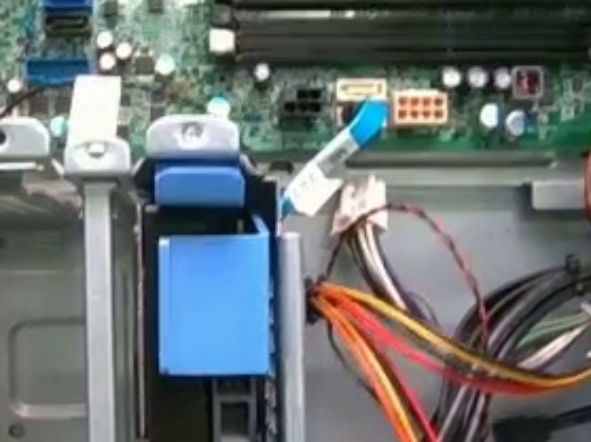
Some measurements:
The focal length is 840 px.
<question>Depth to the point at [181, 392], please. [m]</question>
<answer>Somewhere near 0.158 metres.</answer>
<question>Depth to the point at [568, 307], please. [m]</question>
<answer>Somewhere near 0.310 metres.</answer>
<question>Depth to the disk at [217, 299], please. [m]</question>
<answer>Somewhere near 0.156 metres.</answer>
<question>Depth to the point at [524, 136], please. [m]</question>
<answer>Somewhere near 0.314 metres.</answer>
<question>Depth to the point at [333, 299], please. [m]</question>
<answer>Somewhere near 0.264 metres.</answer>
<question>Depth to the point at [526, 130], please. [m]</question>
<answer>Somewhere near 0.313 metres.</answer>
